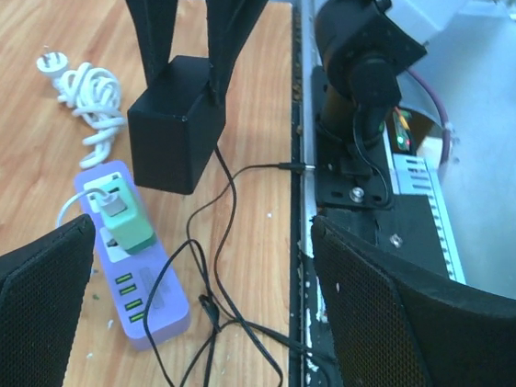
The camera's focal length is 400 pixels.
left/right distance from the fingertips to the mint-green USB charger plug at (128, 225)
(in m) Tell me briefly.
My estimate is 0.052 m to the left.

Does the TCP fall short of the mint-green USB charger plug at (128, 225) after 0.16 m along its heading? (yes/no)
no

